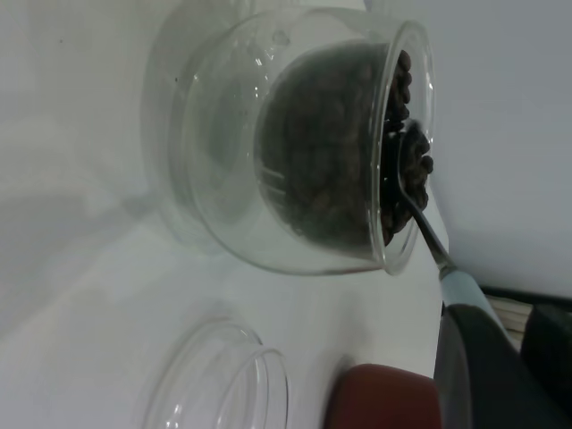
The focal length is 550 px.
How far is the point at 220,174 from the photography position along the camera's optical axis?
22.5cm

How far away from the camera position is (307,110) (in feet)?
0.583

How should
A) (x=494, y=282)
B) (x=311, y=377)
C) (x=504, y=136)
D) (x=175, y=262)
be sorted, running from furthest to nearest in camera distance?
1. (x=494, y=282)
2. (x=504, y=136)
3. (x=311, y=377)
4. (x=175, y=262)

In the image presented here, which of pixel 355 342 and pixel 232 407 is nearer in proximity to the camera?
pixel 232 407

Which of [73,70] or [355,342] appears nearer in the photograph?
[73,70]

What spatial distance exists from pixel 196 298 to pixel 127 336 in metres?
0.040

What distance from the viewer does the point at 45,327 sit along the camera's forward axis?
0.151m

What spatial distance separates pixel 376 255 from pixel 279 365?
5.62 inches

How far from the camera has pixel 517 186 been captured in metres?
0.704

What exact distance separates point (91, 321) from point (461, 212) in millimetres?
740

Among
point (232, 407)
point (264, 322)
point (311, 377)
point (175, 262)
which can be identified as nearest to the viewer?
point (175, 262)

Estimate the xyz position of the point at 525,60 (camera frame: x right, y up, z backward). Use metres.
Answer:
(0.194, 0.134, -0.461)

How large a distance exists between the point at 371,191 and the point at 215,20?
0.102 metres

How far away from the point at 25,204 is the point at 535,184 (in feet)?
2.174

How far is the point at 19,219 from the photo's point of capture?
14.0 cm

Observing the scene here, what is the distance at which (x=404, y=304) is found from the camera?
2.000ft

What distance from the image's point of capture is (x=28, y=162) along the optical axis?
14.1 centimetres

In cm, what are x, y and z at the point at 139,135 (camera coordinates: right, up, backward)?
(-5.0, 2.8, -17.9)

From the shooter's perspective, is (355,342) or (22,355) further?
(355,342)

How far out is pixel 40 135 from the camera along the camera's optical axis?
14.4 centimetres

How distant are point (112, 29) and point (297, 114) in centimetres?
6.1

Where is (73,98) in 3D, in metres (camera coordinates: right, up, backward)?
(-0.060, 0.034, -0.153)

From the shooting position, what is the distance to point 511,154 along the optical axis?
0.621 meters
